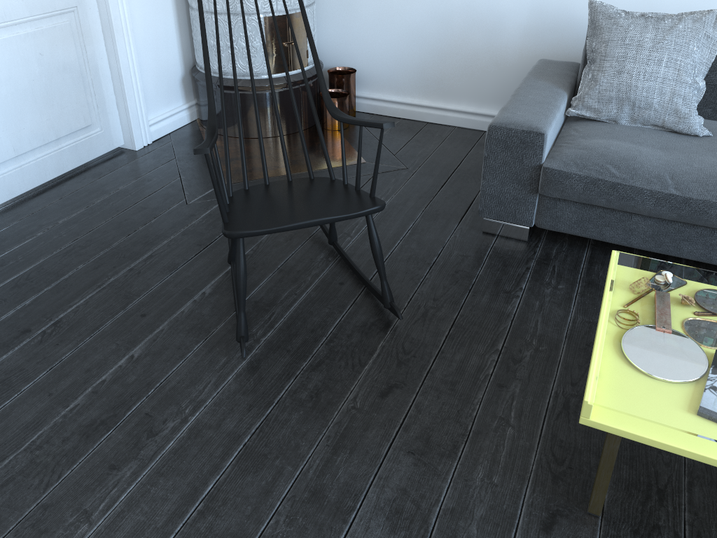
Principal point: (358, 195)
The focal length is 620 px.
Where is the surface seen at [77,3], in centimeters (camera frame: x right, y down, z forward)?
(-132, -91, 290)

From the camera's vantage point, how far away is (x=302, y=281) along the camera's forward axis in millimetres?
2252

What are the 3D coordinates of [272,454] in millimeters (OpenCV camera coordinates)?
(-222, 665, 1580)

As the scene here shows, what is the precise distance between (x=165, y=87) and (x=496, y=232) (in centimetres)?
206

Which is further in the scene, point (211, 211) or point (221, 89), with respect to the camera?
point (211, 211)

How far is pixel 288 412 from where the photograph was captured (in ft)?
5.59

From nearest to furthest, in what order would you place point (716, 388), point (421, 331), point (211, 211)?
1. point (421, 331)
2. point (211, 211)
3. point (716, 388)

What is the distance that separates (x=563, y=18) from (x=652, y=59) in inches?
31.3

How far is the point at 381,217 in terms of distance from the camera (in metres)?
2.67

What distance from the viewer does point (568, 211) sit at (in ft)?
7.66

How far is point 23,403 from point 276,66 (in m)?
2.12

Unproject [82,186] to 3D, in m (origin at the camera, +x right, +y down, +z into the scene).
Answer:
(-1.32, -0.04, 2.95)

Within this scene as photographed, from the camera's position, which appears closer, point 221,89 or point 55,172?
point 221,89

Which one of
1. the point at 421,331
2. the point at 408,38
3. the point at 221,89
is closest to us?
the point at 421,331

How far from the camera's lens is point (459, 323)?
2.04 meters

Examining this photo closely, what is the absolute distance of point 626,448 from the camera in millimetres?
1587

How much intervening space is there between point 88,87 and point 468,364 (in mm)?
2314

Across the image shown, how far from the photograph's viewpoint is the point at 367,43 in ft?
12.0

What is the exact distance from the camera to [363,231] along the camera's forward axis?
101 inches

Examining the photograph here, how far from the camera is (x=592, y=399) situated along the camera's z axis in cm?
556

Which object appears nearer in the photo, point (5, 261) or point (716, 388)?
point (5, 261)

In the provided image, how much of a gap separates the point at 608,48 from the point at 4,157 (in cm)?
263

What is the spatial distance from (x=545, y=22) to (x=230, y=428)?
8.28 ft
